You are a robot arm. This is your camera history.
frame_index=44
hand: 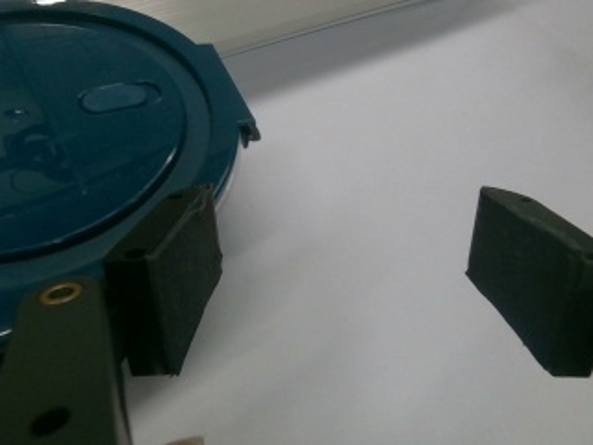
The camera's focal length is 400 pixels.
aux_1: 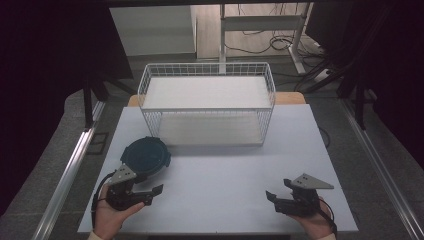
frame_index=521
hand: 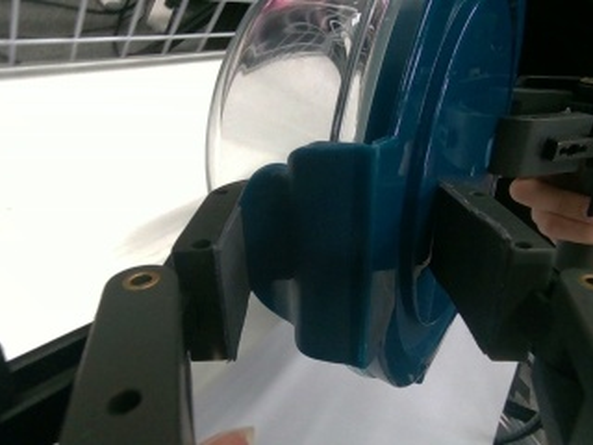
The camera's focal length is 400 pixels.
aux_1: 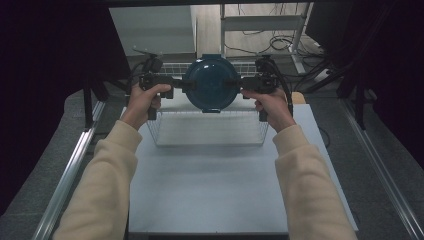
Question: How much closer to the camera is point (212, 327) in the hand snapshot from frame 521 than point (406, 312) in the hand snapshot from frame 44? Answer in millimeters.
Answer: 113 millimeters.

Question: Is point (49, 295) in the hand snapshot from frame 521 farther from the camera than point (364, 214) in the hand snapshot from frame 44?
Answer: Yes.

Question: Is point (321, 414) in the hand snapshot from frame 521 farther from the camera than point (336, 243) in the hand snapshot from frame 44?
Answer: Yes.

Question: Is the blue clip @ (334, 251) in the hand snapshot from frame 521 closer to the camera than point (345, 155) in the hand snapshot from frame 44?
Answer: Yes.

